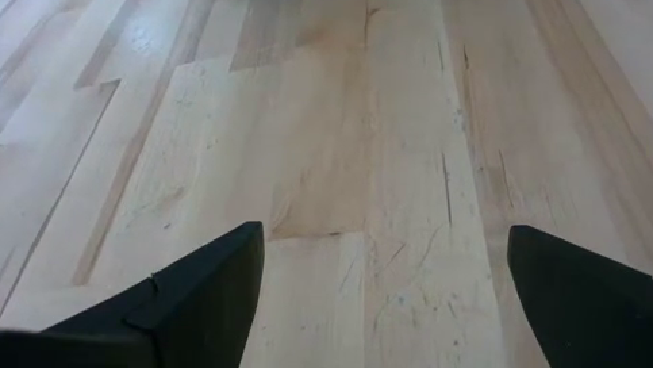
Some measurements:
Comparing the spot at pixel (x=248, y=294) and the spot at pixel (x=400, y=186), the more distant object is the spot at pixel (x=400, y=186).
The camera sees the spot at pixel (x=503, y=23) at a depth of 8.9in.
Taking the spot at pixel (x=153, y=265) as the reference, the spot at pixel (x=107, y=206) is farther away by 1.3in.
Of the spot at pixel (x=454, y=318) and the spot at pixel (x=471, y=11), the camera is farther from the spot at pixel (x=471, y=11).
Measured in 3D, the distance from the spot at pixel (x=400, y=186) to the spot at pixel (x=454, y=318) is 2.3in.
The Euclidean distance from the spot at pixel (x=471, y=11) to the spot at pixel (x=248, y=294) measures 8.3in.
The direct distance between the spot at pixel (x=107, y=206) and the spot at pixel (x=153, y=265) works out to 2.2in.
